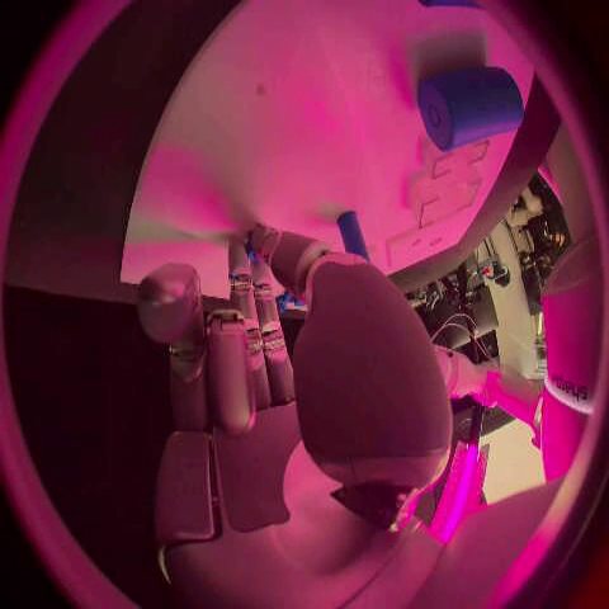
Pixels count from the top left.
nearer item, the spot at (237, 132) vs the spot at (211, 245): The spot at (237, 132).
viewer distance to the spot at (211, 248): 126 mm.
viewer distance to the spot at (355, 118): 68 mm.
